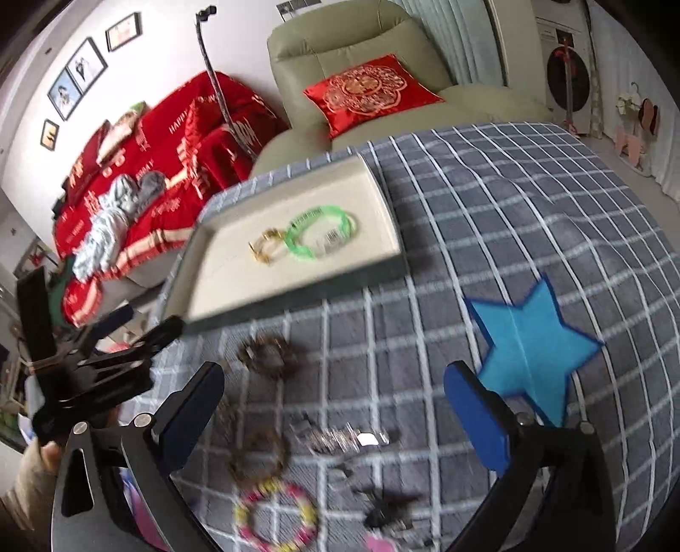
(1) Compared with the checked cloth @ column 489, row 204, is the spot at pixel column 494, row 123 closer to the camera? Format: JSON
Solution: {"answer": false}
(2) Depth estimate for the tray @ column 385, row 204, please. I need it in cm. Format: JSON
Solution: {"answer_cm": 24.7}
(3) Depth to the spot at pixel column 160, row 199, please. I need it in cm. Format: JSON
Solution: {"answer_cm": 110.5}
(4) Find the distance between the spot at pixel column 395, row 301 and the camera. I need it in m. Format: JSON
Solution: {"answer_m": 0.216}
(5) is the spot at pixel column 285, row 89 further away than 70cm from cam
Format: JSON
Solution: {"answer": true}
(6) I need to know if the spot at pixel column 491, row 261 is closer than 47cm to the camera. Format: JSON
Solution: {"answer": true}
